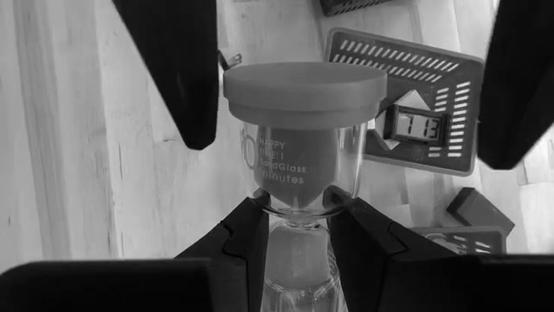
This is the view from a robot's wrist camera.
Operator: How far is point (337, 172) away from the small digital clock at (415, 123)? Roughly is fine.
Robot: 10 in
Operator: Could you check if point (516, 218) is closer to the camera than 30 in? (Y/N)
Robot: Y
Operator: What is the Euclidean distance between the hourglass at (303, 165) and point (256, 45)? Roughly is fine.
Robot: 10 in
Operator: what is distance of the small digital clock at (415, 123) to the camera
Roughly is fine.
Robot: 11 in
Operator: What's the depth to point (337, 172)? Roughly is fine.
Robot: 3 in
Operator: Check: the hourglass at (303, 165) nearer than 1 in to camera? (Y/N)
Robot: N
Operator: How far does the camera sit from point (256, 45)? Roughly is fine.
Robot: 12 in
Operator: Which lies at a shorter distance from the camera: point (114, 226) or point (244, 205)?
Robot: point (244, 205)
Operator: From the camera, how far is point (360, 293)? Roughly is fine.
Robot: 3 in
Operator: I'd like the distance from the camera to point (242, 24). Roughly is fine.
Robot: 12 in
